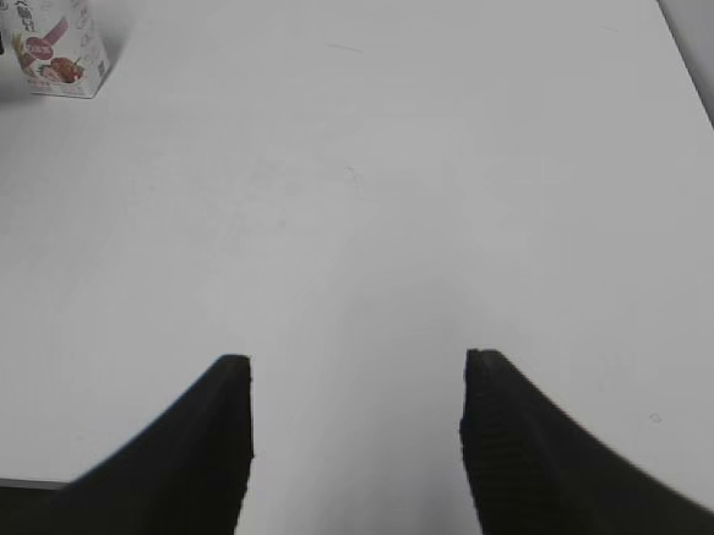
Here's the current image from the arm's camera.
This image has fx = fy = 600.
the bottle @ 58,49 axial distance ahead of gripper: 378 mm.
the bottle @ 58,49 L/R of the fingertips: Left.
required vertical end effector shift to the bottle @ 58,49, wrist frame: Up: 37 mm.
